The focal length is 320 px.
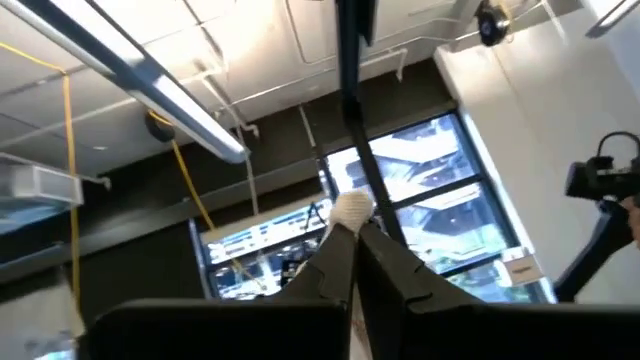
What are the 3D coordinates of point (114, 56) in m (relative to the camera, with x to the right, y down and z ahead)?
(-0.773, -0.470, 1.188)

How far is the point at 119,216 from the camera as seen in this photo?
3531mm

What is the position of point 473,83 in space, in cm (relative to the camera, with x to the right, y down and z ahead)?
(152.8, -101.1, 326.5)

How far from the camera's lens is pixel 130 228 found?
3476mm

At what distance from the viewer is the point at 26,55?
2062 mm

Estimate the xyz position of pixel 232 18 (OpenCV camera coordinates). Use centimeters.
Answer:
(-67.3, -122.6, 239.5)

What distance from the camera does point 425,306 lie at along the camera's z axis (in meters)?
0.057

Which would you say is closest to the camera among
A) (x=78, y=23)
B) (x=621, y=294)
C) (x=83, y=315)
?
(x=78, y=23)

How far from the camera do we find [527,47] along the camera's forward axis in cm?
322.9

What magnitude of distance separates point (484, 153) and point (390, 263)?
345.7 centimetres

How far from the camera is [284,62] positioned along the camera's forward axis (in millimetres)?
3015

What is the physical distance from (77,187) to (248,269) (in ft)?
6.401

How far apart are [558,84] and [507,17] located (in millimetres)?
902

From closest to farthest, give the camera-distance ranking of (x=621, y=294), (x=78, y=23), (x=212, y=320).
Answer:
(x=212, y=320) < (x=78, y=23) < (x=621, y=294)

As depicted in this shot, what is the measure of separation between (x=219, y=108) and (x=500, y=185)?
283.7 cm

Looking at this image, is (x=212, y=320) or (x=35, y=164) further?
(x=35, y=164)

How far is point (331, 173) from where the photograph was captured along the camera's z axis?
11.832 ft

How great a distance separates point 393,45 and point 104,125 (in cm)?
285.3

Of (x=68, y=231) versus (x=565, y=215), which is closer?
(x=565, y=215)

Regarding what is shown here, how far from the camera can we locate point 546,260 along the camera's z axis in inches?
110.00

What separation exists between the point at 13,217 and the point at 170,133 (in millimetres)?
1561

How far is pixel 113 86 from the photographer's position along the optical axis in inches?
100.11

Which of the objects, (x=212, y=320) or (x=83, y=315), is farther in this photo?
(x=83, y=315)
